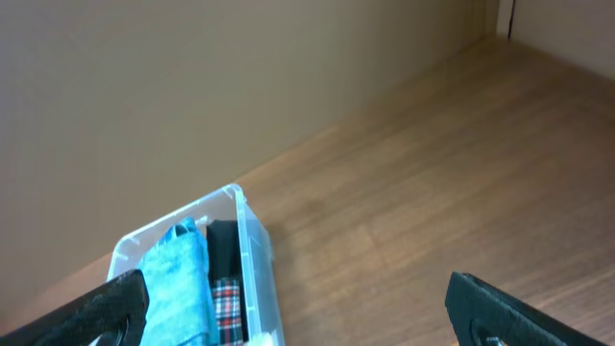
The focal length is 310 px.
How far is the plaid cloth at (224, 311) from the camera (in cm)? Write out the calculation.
True span ≈ 3.4 cm
Edge pixels: (216, 312), (241, 311)
Apparent span = √((241 - 216)² + (312 - 311)²) = 25 px
Distance = focal length · true span / apparent span = 310 · 3.4 / 25 = 42.2 cm
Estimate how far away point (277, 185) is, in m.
0.688
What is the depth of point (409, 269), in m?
0.467
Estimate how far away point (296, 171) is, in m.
0.692
